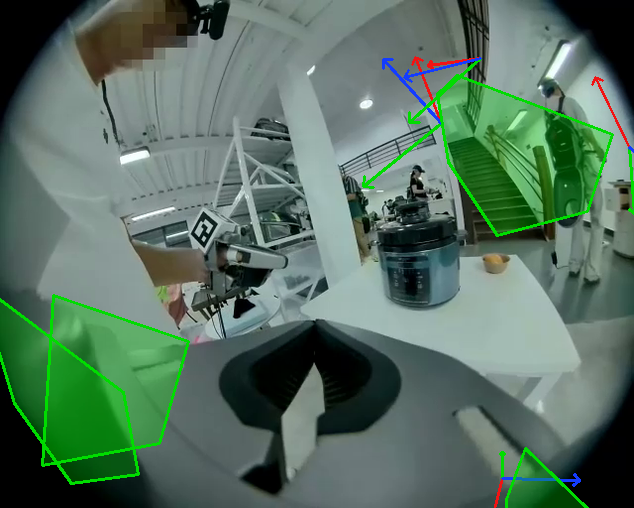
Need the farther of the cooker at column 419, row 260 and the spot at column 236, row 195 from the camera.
the spot at column 236, row 195
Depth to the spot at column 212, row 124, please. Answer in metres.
~1.51 meters
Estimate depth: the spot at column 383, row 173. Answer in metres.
~5.81 meters
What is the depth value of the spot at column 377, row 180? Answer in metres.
~6.24 meters
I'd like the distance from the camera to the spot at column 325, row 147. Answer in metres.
~1.08 meters
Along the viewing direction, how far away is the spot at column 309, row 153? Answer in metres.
~1.04 meters
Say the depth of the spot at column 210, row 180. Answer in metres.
~3.18 meters
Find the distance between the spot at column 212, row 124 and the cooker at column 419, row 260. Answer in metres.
~2.80 meters
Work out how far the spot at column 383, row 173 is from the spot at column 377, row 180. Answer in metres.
~0.45 meters
